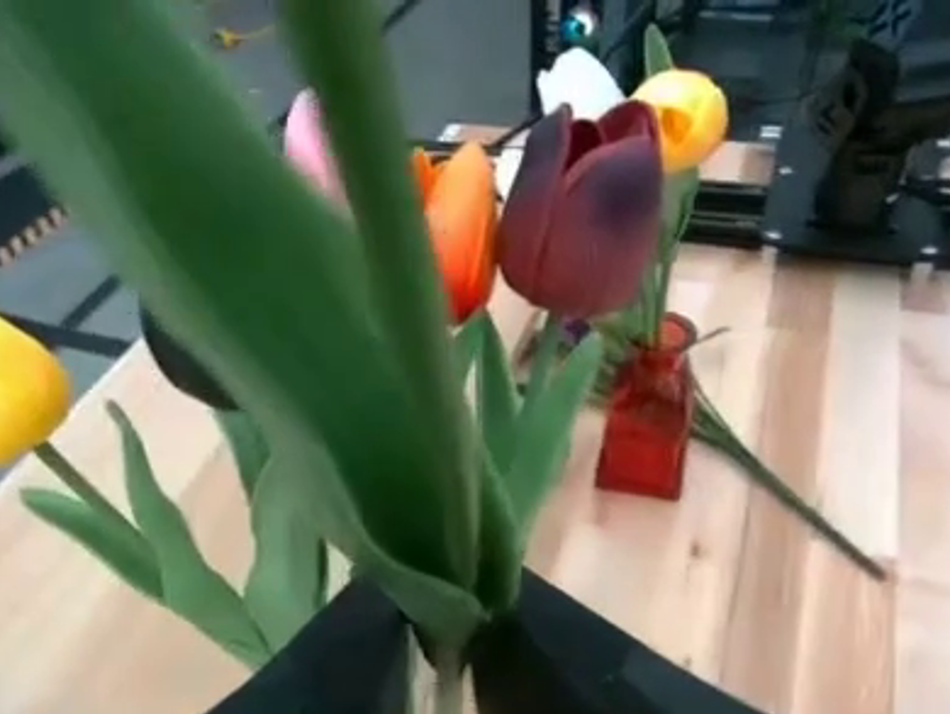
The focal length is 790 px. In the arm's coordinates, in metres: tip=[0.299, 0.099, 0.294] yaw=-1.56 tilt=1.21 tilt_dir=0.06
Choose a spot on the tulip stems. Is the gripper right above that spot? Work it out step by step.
Tulip stems: pixel (442, 525)
Where the gripper would land: (443, 583)
Gap right in the picture ≈ 0.001 m
Gap up in the picture ≈ -0.008 m (as if seen from straight overhead; perspective puts the point's pixel above the landing spot)
Picture right, in the arm's axes = (cos(yaw), sin(yaw)) = (cos(-1.56), sin(-1.56)) = (0.011, -1.000)
Picture up, in the arm's axes = (-sin(yaw), cos(yaw)) = (1.000, 0.011)
Move = gap right × picture right + gap up × picture up = 0.001 × (0.011, -1.000) + (-0.008) × (1.000, 0.011) = (-0.008, -0.001) m
Target = tip + move = (0.299, 0.099) + (-0.008, -0.001) = (0.291, 0.098) m
Length of the move = √((-0.008)² + (-0.001)²) = 0.008 m
Lined up (within 0.02 m)? 0.008 < 0.02, so yes
